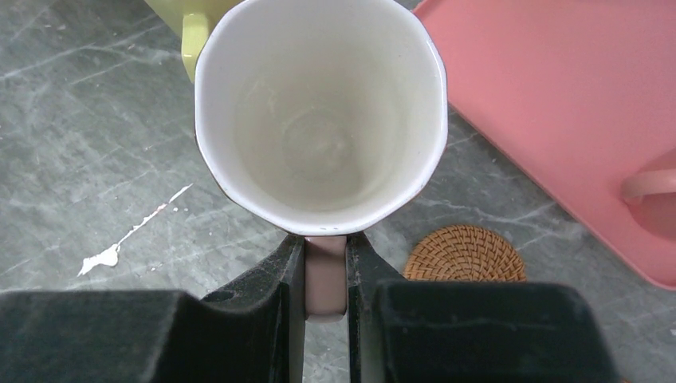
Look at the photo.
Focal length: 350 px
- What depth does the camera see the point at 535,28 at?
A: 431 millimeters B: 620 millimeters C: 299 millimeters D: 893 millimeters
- C: 299 millimeters
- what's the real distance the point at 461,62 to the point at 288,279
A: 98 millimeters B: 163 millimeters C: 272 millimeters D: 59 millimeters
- C: 272 millimeters
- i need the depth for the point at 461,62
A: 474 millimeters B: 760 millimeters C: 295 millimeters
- C: 295 millimeters
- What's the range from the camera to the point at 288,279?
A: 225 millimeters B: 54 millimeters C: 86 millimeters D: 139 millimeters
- C: 86 millimeters
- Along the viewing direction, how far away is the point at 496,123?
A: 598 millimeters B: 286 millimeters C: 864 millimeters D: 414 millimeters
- B: 286 millimeters
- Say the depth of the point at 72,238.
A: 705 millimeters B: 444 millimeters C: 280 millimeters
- C: 280 millimeters
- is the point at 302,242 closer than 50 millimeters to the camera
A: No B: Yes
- A: No
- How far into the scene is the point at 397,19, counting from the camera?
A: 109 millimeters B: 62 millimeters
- A: 109 millimeters
